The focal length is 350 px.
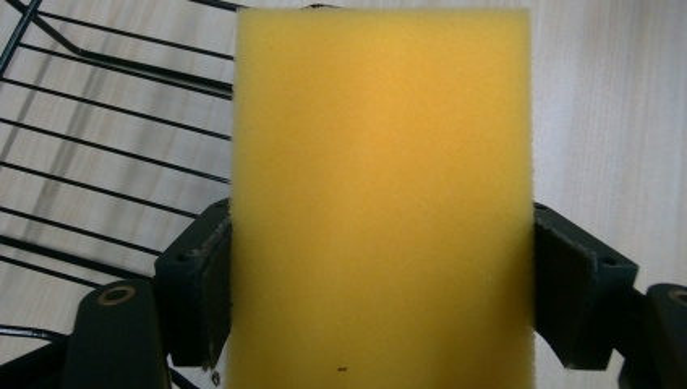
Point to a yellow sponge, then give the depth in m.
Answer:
(381,201), 0.077 m

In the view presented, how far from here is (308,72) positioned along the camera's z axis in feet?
0.251

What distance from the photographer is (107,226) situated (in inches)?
6.82

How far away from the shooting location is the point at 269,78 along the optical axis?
78 mm

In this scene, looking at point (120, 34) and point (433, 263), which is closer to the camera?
point (433, 263)

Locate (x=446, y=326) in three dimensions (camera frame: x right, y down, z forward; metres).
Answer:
(0.023, 0.029, 0.077)

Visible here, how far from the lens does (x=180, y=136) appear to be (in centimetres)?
18.2

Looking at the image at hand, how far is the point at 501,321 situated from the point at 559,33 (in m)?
0.186

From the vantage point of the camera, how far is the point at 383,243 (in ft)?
0.252

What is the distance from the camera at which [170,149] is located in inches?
7.10

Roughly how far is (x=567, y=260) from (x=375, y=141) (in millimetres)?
47

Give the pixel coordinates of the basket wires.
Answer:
[96,162]

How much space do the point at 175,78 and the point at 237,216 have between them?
0.142 m

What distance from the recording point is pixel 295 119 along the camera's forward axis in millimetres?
77

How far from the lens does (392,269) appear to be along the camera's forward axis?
0.077m

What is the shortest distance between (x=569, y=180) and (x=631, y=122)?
4.9 cm

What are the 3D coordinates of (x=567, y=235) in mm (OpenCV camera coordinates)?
(48, 9, 74)

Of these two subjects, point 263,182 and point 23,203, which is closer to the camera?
point 263,182

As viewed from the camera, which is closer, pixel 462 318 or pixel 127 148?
pixel 462 318
